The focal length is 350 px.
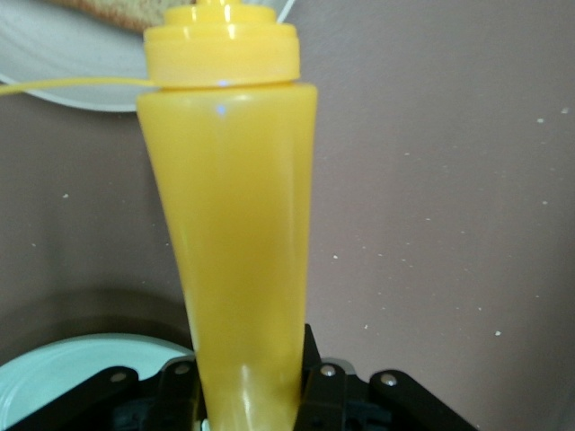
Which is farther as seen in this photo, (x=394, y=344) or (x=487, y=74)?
(x=394, y=344)

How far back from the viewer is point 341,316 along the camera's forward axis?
0.890ft

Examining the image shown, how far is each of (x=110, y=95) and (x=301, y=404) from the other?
170mm

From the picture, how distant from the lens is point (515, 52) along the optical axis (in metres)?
0.228

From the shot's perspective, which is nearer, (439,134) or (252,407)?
(252,407)

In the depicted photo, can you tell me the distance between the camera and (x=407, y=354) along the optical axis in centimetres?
29.6

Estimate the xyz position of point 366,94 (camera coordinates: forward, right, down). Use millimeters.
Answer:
(220, 48, -78)

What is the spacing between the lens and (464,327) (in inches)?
11.74

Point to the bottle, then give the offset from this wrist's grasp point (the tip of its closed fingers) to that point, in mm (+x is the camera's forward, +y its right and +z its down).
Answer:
(230,207), offset (-89, -2, -62)

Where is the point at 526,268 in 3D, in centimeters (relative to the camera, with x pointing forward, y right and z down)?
(29.0, 20.0, 4.4)

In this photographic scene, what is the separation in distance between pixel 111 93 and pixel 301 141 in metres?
0.146

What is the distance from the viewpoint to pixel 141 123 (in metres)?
0.074

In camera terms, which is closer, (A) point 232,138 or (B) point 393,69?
(A) point 232,138

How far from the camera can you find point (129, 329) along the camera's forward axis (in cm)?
23.9

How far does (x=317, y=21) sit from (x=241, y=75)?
0.162m

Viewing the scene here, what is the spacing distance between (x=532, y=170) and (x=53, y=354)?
0.356 m

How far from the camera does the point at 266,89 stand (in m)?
0.068

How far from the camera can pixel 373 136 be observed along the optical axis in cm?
23.0
